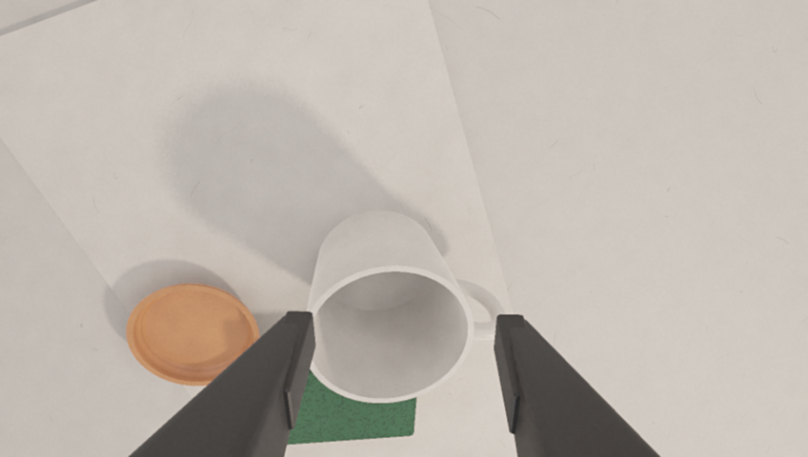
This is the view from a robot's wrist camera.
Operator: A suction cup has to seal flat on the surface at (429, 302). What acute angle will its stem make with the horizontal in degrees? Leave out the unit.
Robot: 6
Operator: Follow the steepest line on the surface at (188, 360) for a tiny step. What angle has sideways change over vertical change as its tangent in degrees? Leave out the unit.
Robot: 88
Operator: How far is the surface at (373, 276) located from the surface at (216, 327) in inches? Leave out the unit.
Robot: 4
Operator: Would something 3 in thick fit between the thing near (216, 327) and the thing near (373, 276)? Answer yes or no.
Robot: No.
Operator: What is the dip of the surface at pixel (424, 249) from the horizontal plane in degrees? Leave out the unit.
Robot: 85
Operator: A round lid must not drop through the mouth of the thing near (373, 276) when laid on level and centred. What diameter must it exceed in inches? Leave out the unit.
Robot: 3
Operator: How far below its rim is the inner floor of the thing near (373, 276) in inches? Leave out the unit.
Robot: 3
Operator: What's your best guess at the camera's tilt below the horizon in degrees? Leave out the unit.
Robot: 61
